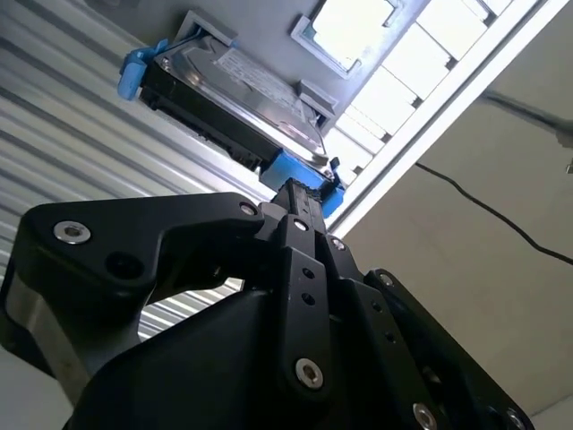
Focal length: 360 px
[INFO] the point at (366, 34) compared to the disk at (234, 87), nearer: disk at (234, 87)
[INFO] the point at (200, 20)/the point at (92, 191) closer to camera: point at (200, 20)
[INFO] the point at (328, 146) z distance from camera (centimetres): 33.0
